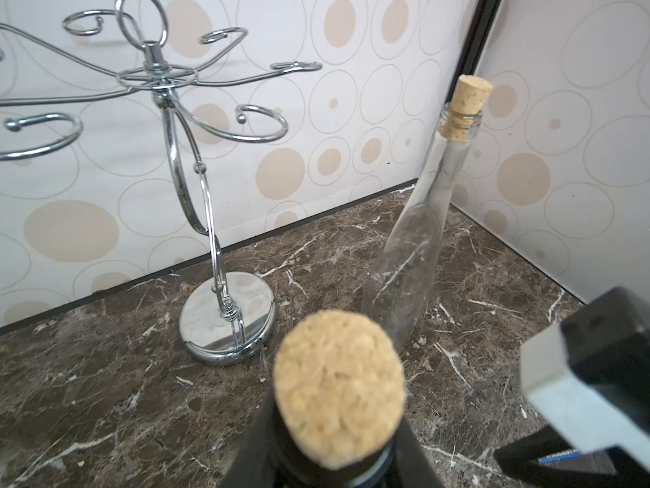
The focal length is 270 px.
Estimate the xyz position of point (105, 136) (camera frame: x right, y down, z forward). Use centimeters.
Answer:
(-29.0, -13.2, 36.1)

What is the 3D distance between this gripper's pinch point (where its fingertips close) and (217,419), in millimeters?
318

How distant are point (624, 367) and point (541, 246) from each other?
2.050ft

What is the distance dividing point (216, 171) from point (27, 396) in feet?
1.22

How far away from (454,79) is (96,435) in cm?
83.5

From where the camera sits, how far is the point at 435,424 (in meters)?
0.35

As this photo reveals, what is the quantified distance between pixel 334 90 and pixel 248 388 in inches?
18.42

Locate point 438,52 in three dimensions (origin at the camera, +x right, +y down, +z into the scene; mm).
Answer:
(228, -362, 547)

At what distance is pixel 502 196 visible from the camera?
0.62 m

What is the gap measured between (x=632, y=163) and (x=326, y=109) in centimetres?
50.5

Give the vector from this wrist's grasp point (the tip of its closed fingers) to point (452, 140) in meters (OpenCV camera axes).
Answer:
(0.092, -0.120, 0.103)

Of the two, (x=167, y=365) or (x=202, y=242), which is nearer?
(x=167, y=365)

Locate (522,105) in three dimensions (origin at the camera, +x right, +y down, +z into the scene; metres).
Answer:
(0.389, -0.256, 0.534)

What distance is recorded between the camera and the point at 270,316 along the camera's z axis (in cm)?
41.8

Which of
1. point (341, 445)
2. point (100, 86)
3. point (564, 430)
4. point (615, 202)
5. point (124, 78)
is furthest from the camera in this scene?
point (615, 202)

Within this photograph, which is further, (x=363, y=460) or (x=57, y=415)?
(x=57, y=415)

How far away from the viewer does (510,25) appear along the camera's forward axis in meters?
0.51

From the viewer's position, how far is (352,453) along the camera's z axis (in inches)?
2.28

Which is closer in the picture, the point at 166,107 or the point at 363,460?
the point at 363,460

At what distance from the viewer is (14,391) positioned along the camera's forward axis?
0.35m

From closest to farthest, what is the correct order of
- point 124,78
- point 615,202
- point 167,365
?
1. point 124,78
2. point 167,365
3. point 615,202

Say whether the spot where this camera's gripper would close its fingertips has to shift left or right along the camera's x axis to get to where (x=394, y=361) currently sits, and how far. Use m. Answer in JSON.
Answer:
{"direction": "right", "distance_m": 0.017}

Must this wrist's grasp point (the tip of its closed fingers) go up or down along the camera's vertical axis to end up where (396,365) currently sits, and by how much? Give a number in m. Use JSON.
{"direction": "up", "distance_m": 0.021}

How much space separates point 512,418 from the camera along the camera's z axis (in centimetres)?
35.7

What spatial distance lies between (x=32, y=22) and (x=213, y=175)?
243 mm

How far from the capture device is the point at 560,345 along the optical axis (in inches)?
4.06

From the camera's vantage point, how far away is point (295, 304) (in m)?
0.45
